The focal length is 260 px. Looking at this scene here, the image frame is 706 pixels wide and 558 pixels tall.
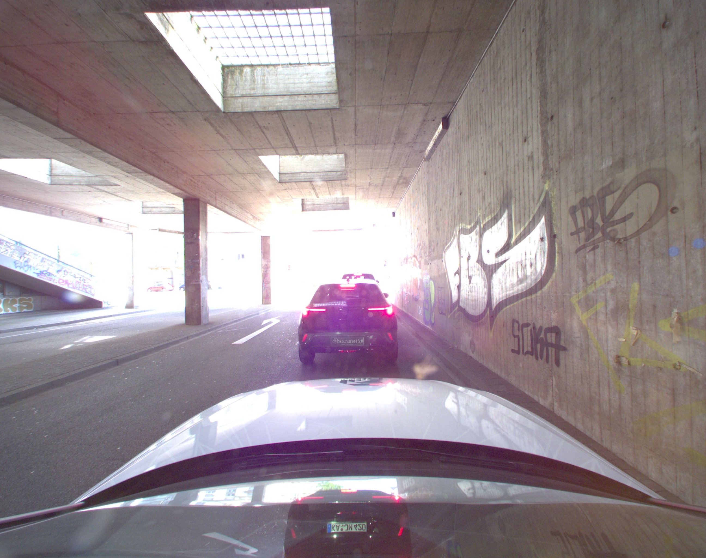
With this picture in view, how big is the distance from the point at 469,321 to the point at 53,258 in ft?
63.1

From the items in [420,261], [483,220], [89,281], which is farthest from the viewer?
[89,281]

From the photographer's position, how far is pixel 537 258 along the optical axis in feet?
9.85

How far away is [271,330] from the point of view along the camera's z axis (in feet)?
26.5

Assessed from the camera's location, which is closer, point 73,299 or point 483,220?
point 483,220

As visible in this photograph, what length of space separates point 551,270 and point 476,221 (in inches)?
75.0

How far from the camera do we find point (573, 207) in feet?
8.06

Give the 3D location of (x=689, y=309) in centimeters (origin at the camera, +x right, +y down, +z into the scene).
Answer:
(205, 20, 163)

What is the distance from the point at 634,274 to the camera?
1.96 meters

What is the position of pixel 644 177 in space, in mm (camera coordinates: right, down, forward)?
(2035, -702, 1877)

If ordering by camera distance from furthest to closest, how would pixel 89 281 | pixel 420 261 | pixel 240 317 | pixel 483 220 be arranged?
pixel 89 281
pixel 240 317
pixel 420 261
pixel 483 220

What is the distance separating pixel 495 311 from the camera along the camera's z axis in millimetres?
3954

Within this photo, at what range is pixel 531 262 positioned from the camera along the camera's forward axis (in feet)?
10.1

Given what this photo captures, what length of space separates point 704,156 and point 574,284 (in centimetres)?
122

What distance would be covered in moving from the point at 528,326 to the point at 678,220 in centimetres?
179

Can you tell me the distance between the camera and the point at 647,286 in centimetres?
187

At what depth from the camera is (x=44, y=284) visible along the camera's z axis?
515 inches

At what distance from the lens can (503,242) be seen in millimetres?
3707

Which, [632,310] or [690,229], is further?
[632,310]

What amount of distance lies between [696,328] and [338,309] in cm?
369

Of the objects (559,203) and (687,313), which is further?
(559,203)

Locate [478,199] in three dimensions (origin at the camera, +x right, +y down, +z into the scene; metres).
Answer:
(2.01, -1.27, 4.40)

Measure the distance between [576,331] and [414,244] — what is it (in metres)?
6.86
